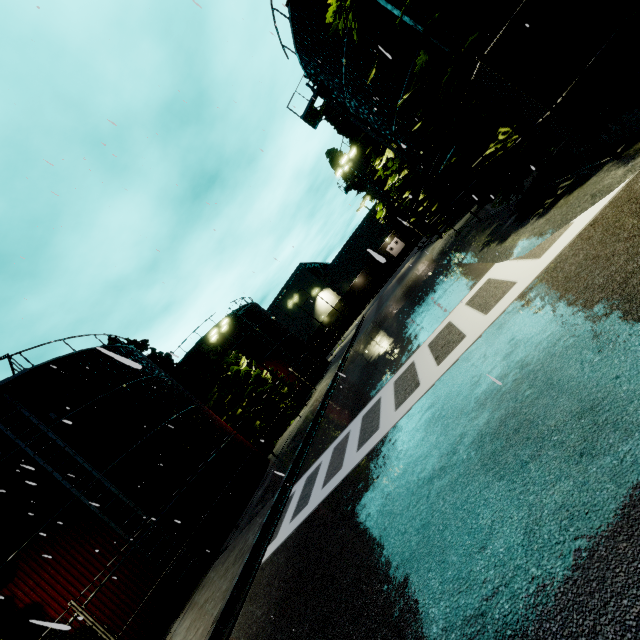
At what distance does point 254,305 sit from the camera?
39.4 meters

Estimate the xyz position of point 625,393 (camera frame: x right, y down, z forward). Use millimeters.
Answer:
(2523, 607, 2643)

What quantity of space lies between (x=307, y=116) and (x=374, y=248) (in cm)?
4439

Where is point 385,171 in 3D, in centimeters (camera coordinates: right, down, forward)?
(561, -1271, 2739)

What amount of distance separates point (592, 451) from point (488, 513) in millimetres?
1073

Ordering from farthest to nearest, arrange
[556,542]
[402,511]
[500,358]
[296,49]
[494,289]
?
[296,49], [494,289], [500,358], [402,511], [556,542]

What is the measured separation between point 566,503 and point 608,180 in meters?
5.90

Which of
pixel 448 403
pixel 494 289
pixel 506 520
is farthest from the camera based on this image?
pixel 494 289

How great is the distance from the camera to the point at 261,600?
20.8 feet

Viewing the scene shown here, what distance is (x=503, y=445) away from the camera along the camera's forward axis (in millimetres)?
3459

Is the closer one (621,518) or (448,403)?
(621,518)

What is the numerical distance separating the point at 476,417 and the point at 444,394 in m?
1.34

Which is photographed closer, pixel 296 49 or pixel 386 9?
pixel 386 9

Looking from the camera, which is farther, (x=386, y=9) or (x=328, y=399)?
(x=328, y=399)

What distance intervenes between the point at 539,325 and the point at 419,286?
1394 cm

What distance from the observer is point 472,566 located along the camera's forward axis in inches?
109

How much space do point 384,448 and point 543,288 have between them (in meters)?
3.97

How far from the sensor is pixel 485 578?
8.48 feet

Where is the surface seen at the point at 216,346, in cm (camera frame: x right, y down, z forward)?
(-957, 245, 2958)

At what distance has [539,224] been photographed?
714cm

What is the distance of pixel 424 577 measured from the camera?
314 centimetres

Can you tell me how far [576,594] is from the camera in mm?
1993

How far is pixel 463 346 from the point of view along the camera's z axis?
6.36m
